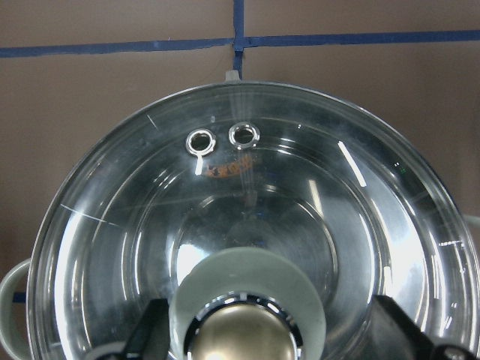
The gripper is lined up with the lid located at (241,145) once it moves one centimetre left and seven centimetres up.
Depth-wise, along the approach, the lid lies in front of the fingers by five centimetres.
